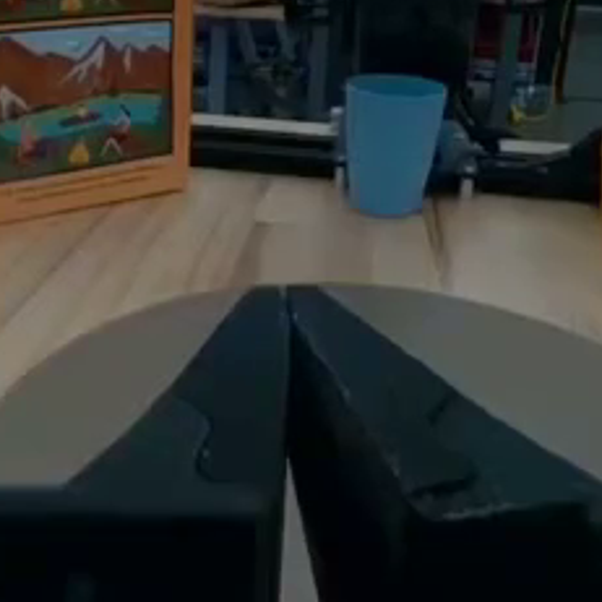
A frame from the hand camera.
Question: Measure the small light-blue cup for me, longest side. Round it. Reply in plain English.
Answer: Somewhere around 12 centimeters.

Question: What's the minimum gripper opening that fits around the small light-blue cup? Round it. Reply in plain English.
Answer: I'd put it at 8 centimeters.

